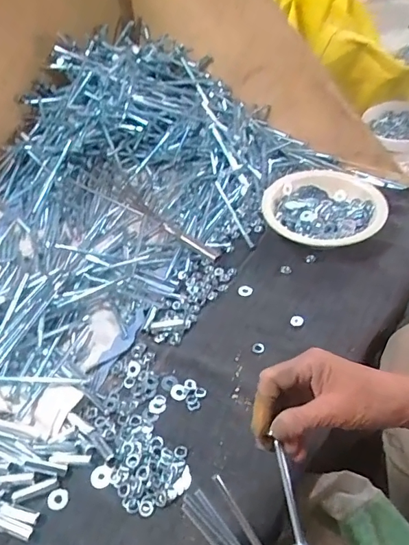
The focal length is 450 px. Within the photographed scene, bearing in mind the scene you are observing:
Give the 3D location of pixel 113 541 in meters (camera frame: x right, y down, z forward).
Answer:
(-0.081, 0.240, 0.378)

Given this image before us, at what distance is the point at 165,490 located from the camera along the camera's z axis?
410 mm

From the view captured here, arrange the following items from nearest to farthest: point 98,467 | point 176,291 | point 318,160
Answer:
1. point 98,467
2. point 176,291
3. point 318,160

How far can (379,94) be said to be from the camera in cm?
86.2

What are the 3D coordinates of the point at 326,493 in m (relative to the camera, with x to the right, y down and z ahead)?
(0.129, 0.235, 0.458)

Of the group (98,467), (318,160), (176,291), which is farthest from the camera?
(318,160)

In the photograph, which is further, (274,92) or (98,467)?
(274,92)

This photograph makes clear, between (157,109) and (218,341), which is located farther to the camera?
(157,109)

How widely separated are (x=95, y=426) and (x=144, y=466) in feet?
0.25

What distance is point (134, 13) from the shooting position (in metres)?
0.97

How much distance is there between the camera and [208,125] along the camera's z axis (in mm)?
826

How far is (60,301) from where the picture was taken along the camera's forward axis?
572 mm

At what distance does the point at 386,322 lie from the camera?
60.3cm

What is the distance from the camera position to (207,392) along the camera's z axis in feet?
1.61

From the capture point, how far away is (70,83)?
0.85m

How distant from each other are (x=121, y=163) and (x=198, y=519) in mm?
678

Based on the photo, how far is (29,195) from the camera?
2.636 feet

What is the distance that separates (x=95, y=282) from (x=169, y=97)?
442 mm

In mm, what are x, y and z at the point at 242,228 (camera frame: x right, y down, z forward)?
(59, -67, 705)

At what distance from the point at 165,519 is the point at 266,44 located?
2.773ft

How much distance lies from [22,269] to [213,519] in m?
0.47

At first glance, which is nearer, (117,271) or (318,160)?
(117,271)

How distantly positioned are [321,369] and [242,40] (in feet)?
2.52
